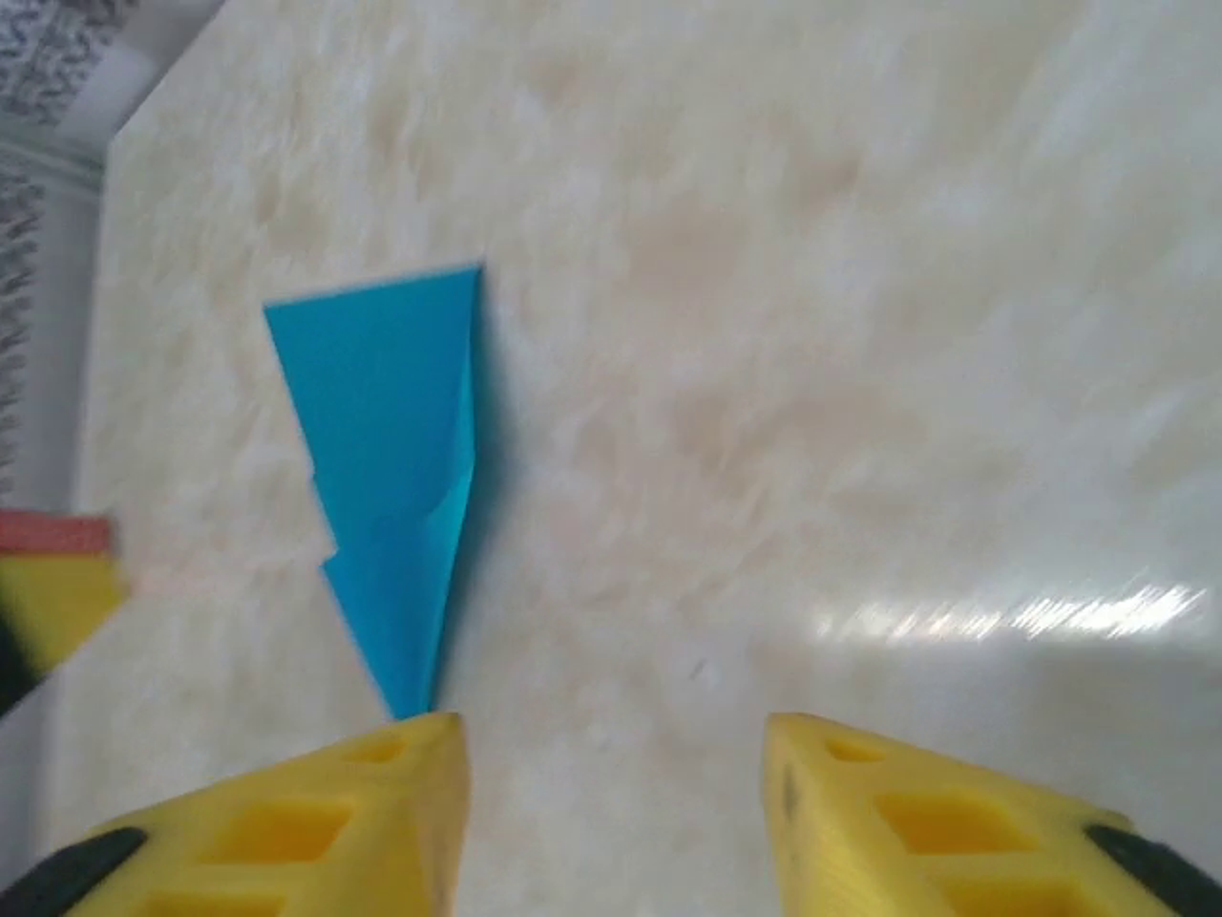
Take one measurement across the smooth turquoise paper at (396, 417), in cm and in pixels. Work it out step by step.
Actual span ≈ 14.6 cm
Opposite edges: (371, 286), (439, 643)
Apparent span = sqrt((439 - 371)^2 + (643 - 286)^2) = 363 px
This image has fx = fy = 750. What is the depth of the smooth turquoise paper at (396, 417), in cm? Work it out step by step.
Distance = focal length * actual span / apparent span = 750 * 14.6 / 363 = 30.2 cm
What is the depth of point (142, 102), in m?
0.687
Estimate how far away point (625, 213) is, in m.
0.274
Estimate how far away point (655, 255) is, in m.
0.262
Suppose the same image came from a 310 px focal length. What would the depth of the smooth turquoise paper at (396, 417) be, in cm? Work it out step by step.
Distance = focal length * actual span / apparent span = 310 * 14.6 / 363 = 12.5 cm
